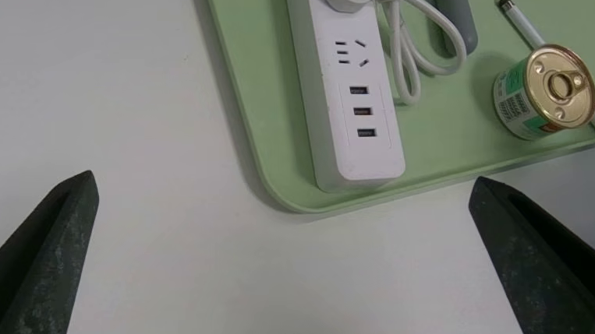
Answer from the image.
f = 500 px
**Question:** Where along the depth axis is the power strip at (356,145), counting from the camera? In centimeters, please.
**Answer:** Its depth is about 30.2 centimeters.

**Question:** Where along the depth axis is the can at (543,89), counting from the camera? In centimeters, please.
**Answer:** Its depth is about 35.6 centimeters.

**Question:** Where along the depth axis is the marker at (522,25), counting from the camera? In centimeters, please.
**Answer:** Its depth is about 40.6 centimeters.

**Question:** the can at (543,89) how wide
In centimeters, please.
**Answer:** It's about 7.3 centimeters across.

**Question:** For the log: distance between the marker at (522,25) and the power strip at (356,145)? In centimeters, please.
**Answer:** Estimated: 22.0 centimeters.

